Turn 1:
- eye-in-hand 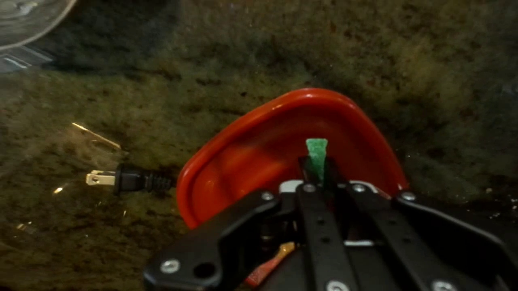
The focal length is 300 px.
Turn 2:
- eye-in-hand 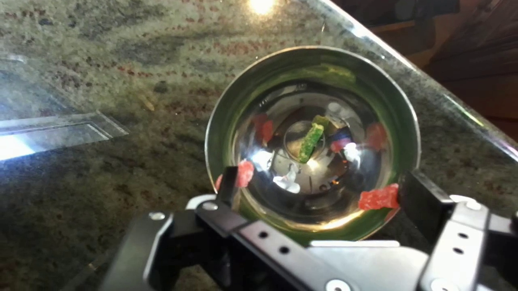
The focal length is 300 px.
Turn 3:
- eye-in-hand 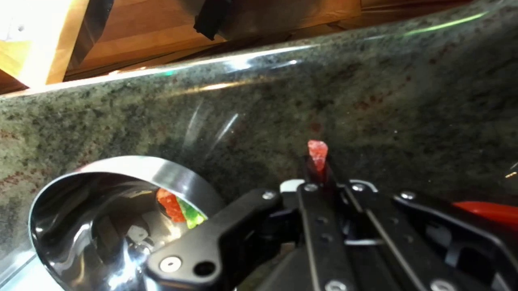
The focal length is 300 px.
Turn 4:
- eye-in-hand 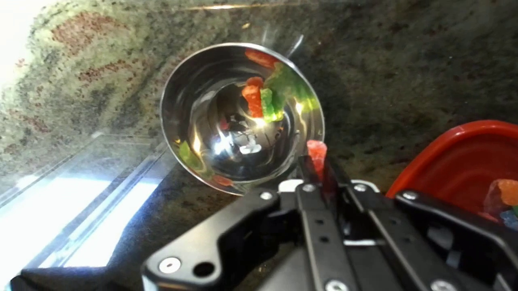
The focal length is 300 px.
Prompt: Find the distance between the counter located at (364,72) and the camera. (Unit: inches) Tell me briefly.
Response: 9.5 inches, roughly.

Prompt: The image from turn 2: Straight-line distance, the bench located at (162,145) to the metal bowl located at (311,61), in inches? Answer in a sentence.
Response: My estimate is 5.6 inches.

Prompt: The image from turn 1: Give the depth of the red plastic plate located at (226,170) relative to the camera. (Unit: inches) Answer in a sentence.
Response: Its depth is about 8.3 inches.

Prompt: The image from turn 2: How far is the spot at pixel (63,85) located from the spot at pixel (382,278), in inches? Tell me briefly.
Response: ~10.7 inches

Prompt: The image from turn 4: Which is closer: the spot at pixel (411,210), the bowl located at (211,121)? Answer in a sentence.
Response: The spot at pixel (411,210) is in front.

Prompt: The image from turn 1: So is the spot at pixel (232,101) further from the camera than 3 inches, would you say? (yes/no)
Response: yes

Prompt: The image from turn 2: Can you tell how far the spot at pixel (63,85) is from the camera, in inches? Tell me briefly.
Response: Roughly 9.7 inches.

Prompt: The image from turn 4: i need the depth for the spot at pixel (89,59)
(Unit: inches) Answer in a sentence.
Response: It's roughly 10.9 inches from the lens.

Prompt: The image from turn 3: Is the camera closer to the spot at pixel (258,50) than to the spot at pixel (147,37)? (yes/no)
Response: yes

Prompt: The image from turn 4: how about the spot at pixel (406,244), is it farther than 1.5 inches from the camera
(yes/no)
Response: yes

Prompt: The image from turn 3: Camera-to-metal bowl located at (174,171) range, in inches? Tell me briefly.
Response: 6.6 inches.

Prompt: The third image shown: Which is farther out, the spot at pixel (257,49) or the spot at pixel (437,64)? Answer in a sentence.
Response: The spot at pixel (257,49) is more distant.

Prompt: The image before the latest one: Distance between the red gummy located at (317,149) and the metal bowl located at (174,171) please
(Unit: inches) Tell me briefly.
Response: 3.2 inches

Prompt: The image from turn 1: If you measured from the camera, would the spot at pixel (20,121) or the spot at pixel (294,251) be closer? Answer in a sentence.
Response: That's the spot at pixel (294,251).

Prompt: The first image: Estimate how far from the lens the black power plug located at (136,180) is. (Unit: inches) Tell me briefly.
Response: Estimated at 8.0 inches.

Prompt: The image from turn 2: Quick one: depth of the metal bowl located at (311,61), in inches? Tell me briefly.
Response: Estimated at 6.7 inches.

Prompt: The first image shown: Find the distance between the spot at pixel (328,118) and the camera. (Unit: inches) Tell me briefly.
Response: Somewhere near 7.7 inches.

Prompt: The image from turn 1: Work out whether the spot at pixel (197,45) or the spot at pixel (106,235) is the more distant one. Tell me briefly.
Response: Probably the spot at pixel (106,235).

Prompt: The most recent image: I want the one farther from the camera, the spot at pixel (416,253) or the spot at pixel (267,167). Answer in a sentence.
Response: The spot at pixel (267,167) is farther.

